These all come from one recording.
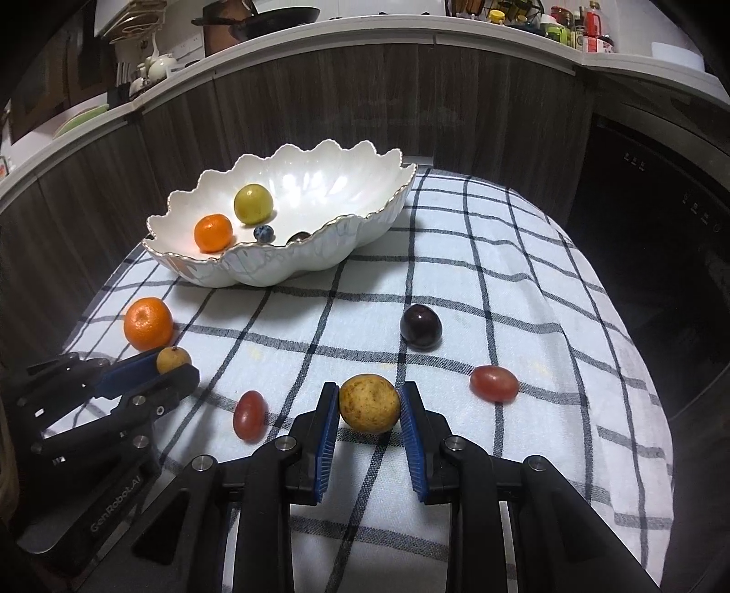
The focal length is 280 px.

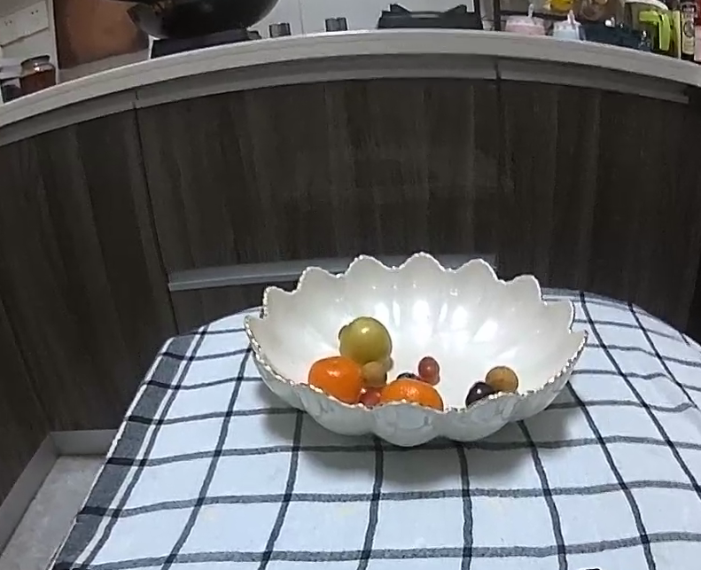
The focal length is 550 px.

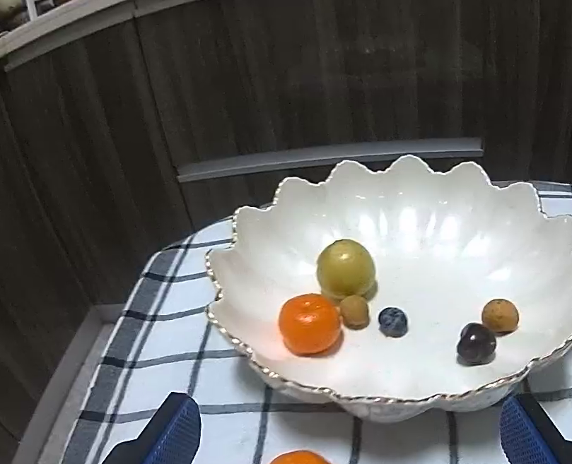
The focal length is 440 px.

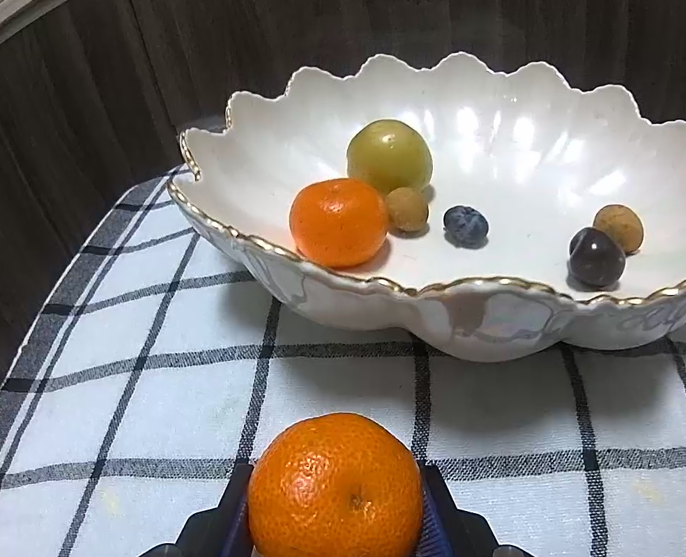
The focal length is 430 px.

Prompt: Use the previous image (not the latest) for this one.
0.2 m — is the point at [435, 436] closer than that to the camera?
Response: no

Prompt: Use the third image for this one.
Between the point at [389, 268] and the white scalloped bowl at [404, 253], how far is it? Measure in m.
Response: roughly 0.026 m

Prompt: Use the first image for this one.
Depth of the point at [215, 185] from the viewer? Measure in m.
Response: roughly 0.307 m

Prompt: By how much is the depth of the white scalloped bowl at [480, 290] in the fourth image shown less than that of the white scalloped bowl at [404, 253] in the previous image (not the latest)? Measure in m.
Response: 0.300 m

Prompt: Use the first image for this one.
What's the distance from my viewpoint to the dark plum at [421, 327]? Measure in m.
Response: roughly 0.166 m

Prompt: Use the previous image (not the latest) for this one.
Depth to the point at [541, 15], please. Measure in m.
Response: roughly 0.571 m

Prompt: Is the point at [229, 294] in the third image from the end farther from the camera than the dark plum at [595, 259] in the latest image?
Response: yes

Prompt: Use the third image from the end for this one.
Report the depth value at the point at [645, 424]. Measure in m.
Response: roughly 0.394 m

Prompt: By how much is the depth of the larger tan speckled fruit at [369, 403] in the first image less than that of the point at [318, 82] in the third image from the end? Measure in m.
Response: 0.725 m

